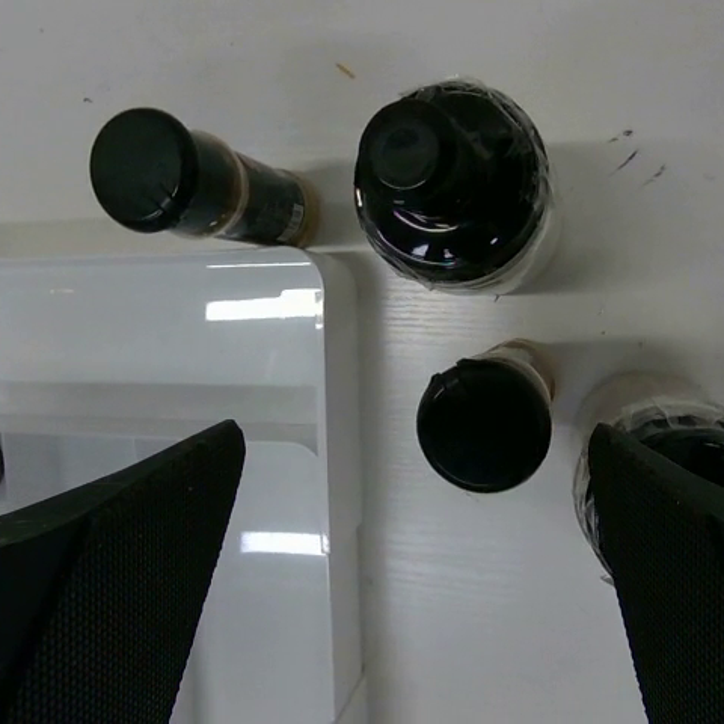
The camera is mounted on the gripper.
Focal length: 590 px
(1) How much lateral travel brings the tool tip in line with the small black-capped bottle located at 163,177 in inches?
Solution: 3.3 inches to the left
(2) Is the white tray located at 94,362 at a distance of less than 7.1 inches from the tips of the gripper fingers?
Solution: no
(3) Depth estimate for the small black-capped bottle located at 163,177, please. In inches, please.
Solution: 7.6 inches
